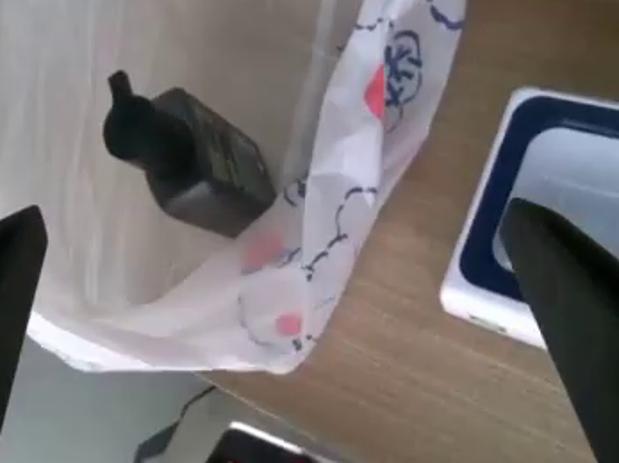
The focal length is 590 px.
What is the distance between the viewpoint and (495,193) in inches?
10.76

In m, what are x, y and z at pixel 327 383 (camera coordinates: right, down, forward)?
(0.009, 0.087, 0.336)

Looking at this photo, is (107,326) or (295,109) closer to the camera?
(107,326)

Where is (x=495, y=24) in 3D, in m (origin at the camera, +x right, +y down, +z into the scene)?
(0.103, -0.118, 0.353)

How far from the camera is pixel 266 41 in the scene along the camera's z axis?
1.268 ft

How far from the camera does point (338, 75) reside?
0.270m

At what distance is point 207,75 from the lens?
0.386 metres

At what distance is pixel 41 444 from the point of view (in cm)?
128.0

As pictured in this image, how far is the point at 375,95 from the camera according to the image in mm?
276

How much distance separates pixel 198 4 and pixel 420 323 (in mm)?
237

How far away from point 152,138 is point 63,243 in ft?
0.299

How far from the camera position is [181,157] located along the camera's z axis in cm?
29.4

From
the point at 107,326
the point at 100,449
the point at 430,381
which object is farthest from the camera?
the point at 100,449

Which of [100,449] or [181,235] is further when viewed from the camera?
[100,449]

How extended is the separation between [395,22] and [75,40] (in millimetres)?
169

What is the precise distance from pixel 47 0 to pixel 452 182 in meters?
0.238

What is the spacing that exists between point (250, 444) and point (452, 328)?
0.722 meters

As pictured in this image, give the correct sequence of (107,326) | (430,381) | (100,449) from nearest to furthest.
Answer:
(107,326) < (430,381) < (100,449)

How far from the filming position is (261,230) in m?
0.343

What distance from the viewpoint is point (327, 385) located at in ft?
1.102

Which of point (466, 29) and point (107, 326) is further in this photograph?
point (466, 29)

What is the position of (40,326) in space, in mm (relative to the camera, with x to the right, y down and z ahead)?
(-114, 41, 234)

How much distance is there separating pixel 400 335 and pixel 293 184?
0.358 ft
